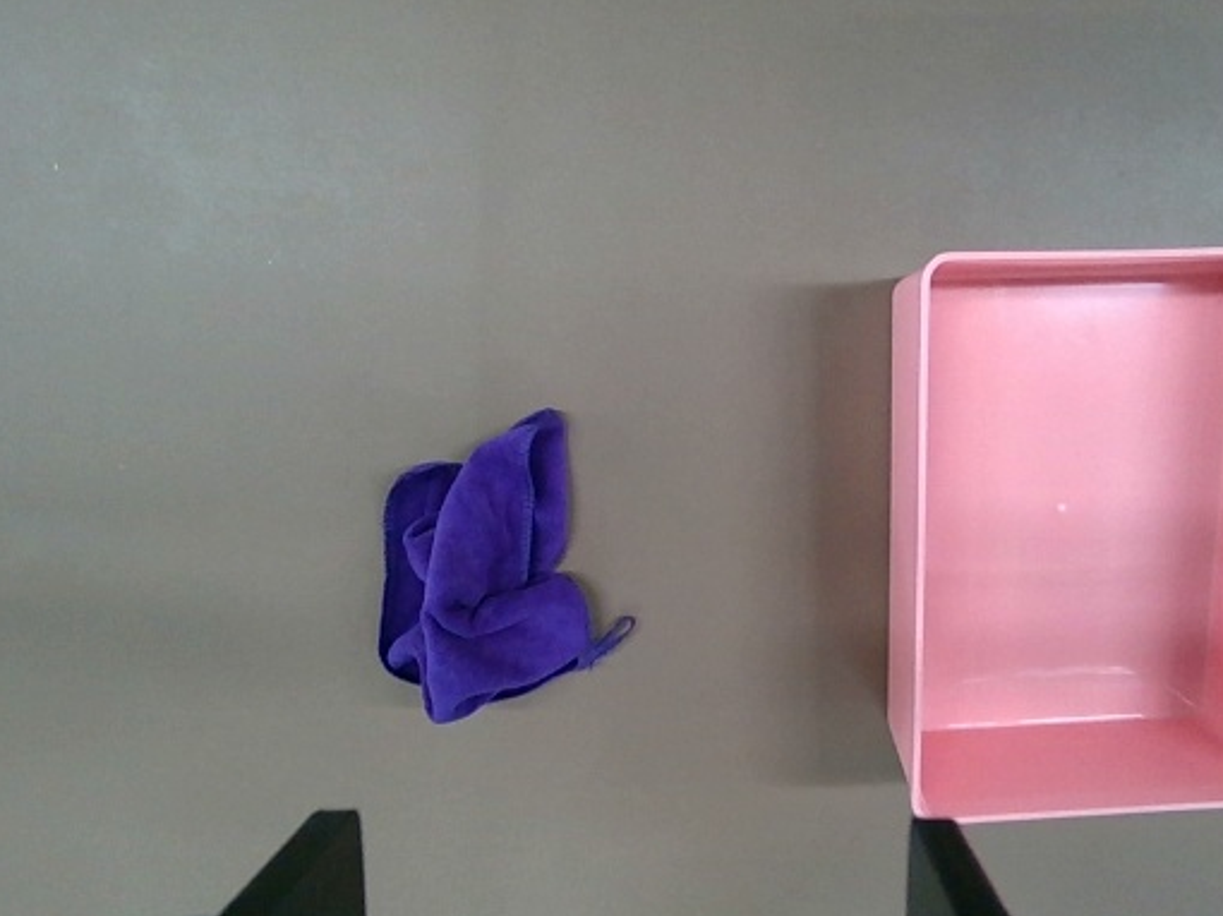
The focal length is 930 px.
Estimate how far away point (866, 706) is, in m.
0.625
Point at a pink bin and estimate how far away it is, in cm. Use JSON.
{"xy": [1123, 423], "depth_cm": 59.3}
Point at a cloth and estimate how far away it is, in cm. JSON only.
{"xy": [485, 624], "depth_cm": 54.6}
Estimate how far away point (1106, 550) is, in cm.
60.9
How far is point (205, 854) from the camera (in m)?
0.626
